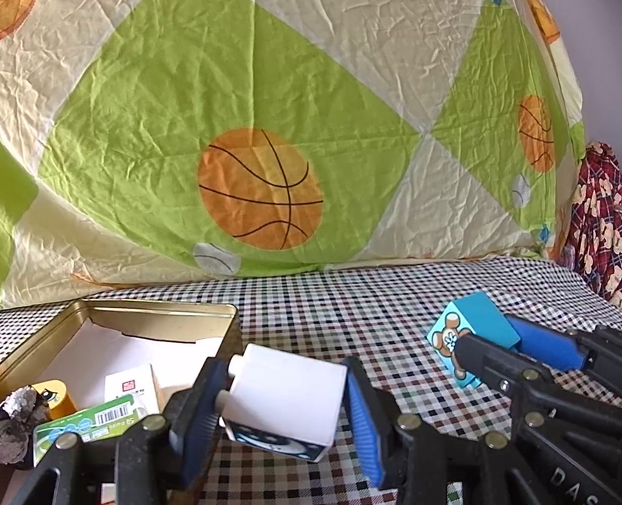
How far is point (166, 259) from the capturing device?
0.384 m

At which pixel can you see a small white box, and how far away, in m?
[130, 387], 0.172 m

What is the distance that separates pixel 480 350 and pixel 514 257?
49.4 centimetres

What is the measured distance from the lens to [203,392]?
8.5 cm

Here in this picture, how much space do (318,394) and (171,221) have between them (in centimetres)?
32.7

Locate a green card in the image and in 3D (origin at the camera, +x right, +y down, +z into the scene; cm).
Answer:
(89, 427), at (-11.4, 8.9, 10.7)

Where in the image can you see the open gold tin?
[159,308]

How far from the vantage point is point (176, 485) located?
0.182 feet

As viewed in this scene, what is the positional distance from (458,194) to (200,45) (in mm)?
423

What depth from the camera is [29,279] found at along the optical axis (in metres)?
0.310

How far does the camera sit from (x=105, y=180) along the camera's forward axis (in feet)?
1.015

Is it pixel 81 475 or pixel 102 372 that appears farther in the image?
pixel 102 372

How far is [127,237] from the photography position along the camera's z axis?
353 millimetres

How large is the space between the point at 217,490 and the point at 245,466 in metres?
0.025

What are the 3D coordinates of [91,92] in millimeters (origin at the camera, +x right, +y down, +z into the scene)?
(-259, -210, 264)

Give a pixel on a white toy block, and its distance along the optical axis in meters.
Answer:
(287,401), 0.092 meters

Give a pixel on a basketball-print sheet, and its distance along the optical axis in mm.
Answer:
[259, 187], 365 mm

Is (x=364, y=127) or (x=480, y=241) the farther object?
(x=480, y=241)

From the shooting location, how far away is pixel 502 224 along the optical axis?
0.484m

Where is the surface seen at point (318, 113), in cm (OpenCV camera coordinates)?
(1.3, -17.6, 35.5)

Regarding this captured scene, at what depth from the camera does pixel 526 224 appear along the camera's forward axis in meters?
0.500

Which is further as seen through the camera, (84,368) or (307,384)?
(84,368)
